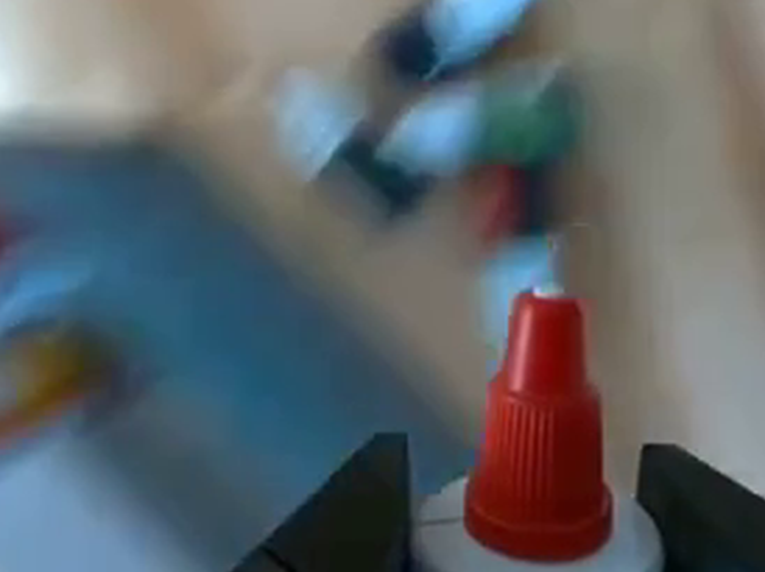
longest side of the red pointed cap located at (534, 503) (mm) = 24
width of the red pointed cap located at (534, 503) (mm) = 11
